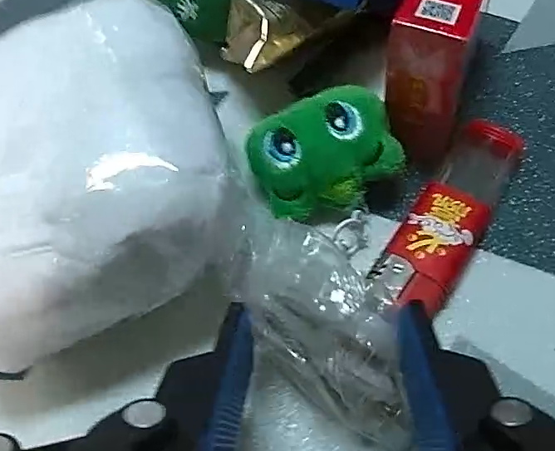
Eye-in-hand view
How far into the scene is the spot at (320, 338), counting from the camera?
0.13 m.
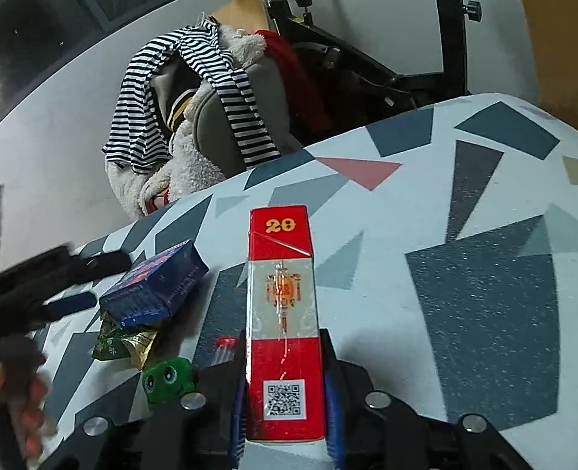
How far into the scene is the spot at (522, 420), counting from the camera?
0.11 m.
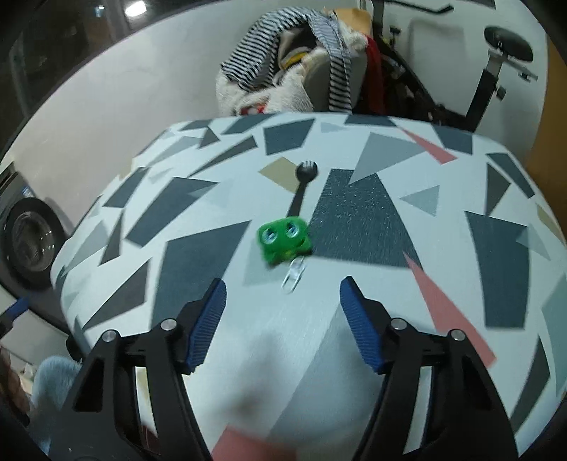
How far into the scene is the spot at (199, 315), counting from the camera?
0.08 m.
